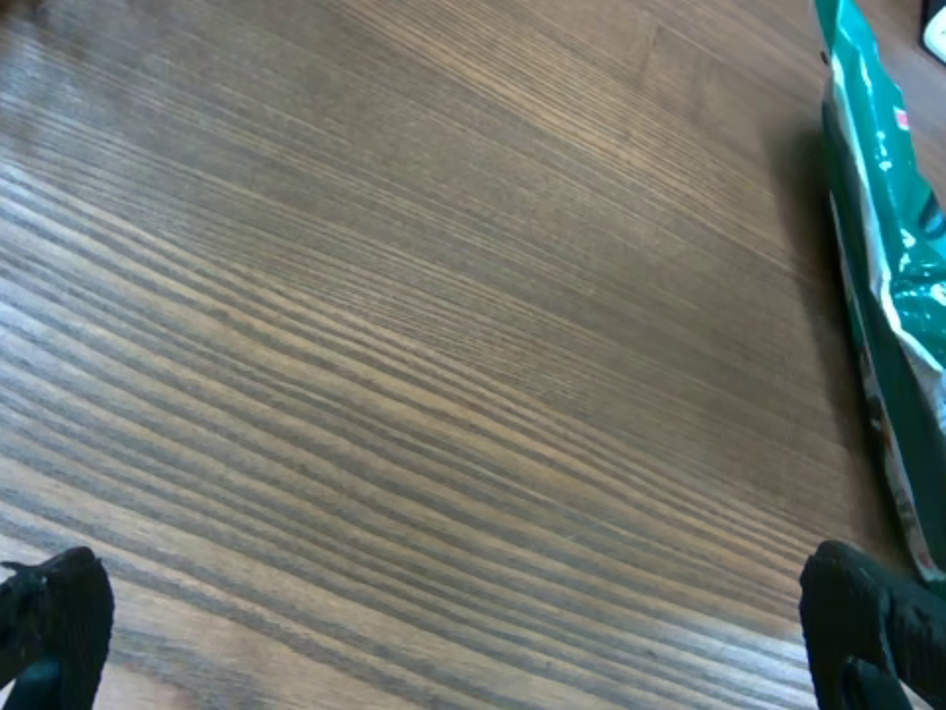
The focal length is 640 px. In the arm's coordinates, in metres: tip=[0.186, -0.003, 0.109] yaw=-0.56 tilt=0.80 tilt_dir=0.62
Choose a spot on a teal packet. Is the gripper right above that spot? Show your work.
Teal packet: at (939, 365)
Spot straight below the gripper: (321, 552)
Error right in the picture ≈ 0.245 m
Error up in the picture ≈ 0.077 m
Picture right, in the arm's axes = (cos(yaw), sin(yaw)) = (cos(-0.56), sin(-0.56)) = (0.847, -0.531)
Picture up, in the arm's axes = (-sin(yaw), cos(yaw)) = (0.531, 0.847)
Move = error right * picture right + error up * picture up = 0.245 * (0.847, -0.531) + 0.077 * (0.531, 0.847) = (0.248, -0.065) m
New position = tip + move = (0.186, -0.003) + (0.248, -0.065) = (0.434, -0.068) m
Distance to move = sqrt(0.248^2 + (-0.065)^2) = 0.256 m
Lined up (within 0.02 m)? 0.256 >= 0.02, so no
